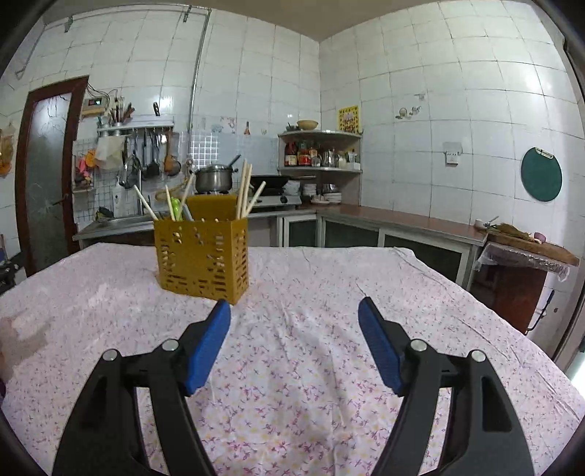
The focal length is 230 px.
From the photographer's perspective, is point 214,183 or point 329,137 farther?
point 329,137

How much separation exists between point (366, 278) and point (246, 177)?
0.990ft

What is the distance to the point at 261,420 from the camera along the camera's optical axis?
145 millimetres

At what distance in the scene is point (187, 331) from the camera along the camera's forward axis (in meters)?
0.081

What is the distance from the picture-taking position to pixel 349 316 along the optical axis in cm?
30.8

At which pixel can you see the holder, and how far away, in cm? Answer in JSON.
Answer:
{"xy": [203, 258], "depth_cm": 33.2}

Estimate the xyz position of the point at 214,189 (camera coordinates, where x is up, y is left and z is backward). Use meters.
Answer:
(0.317, 0.488, -1.305)

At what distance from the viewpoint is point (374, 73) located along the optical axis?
1.535m

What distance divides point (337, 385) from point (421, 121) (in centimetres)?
183.3

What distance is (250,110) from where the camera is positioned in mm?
1707

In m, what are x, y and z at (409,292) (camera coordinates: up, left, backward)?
(-0.096, -0.217, -0.373)

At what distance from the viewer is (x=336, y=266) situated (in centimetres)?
51.2

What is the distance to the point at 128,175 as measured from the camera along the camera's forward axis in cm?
121.3

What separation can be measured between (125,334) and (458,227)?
145.4cm

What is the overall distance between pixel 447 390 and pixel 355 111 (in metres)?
2.193

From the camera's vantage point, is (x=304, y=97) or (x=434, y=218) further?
(x=304, y=97)

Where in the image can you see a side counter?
(402, 220)

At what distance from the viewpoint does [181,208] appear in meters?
0.384

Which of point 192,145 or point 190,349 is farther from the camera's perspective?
point 192,145
